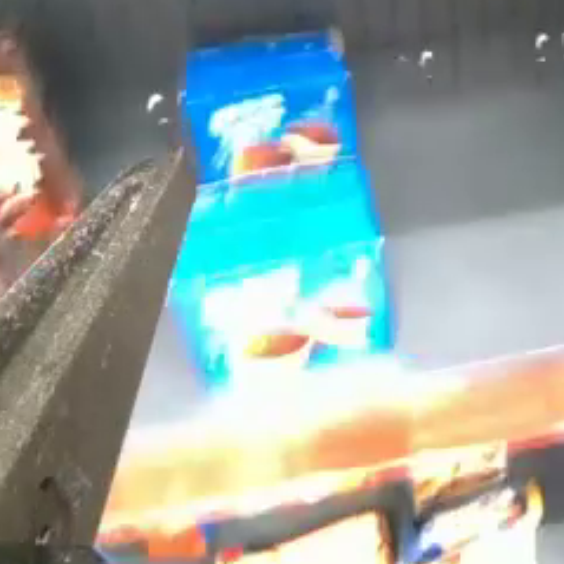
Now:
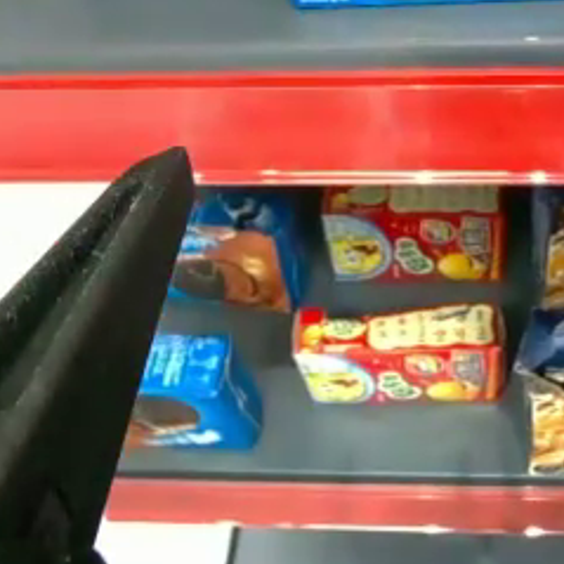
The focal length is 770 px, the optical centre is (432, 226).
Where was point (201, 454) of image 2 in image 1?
out of view
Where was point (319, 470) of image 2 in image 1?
out of view
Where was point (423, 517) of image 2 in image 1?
out of view
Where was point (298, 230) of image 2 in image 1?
hidden
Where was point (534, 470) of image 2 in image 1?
out of view
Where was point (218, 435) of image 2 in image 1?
out of view
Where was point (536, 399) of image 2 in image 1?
out of view
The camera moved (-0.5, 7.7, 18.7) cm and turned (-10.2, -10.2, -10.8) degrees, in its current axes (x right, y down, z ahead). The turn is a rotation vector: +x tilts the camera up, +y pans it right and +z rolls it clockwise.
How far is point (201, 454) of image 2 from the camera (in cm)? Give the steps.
Same point in image 1: out of view, so can't triangulate
Depth by eye ≈ 60.1 cm
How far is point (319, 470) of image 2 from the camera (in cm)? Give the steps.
Same point in image 1: out of view, so can't triangulate
Depth by eye ≈ 59.2 cm
